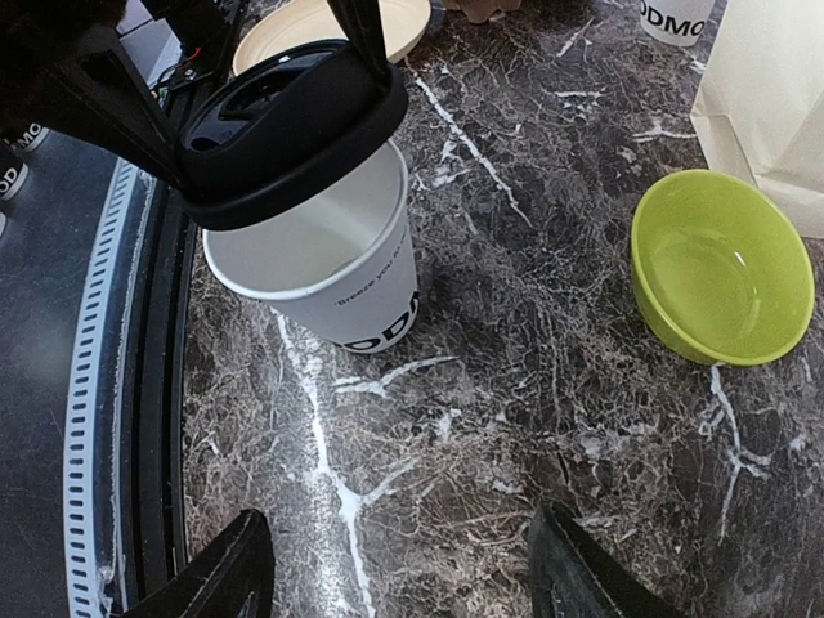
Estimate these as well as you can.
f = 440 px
> does the gripper need to shift left to line up with the cup seen at (676, 22)
no
> gripper to the lime green bowl seen at (722, 271): go left or go right?
right
> From fingertips to the bag seen at (756, 115), what's the distance?
27.7 cm
> How should the TCP move vertically in its camera image, up or down, to point straight at the cup seen at (676, 22)?
up
> How far ahead, along the approach direction, is the lime green bowl seen at (722, 271) from the gripper fingers?
14.3 cm
> What's the camera depth reading for the cup seen at (676, 22)?
28.6 cm
